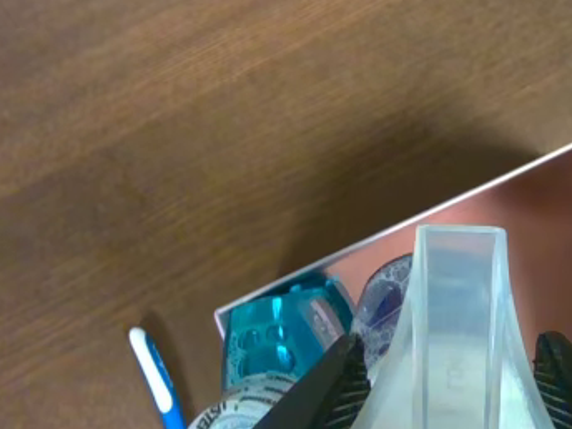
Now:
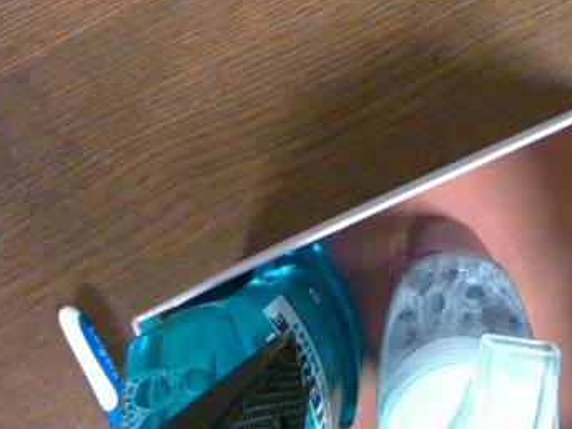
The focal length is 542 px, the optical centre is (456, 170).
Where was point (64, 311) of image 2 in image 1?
[132, 332]
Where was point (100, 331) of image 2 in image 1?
[161, 347]
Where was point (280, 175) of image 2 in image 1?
[306, 223]
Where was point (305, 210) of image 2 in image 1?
[325, 250]
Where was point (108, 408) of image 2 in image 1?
[165, 410]
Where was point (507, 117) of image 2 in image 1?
[481, 176]
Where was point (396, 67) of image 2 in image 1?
[395, 140]
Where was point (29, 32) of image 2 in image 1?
[118, 117]
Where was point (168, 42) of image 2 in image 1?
[223, 123]
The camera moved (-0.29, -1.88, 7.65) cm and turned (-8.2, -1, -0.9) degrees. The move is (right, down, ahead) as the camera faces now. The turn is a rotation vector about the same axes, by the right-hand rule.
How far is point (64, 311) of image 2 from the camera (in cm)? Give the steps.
In image 1: (132, 332)
Lens distortion: too large to triangulate
Depth by eye ≈ 23.7 cm
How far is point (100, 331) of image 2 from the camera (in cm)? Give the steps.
In image 1: (161, 347)
Lens distortion: small
Without the rotation = (161, 347) rotated by (8.2, 1, 0.9) degrees = (181, 259)
Parallax in x = 181 − 100 = 81 px
Pixels from centre = 181 − 456 = -275 px
Depth = (focal length × move right − pixels from centre × move ahead) ÷ parallax = (542 × (-0.29) − (-275) × 7.65) ÷ 81 = (-157.18 − (-2103.75)) ÷ 81 = 1946.57 ÷ 81 = 24.0 cm
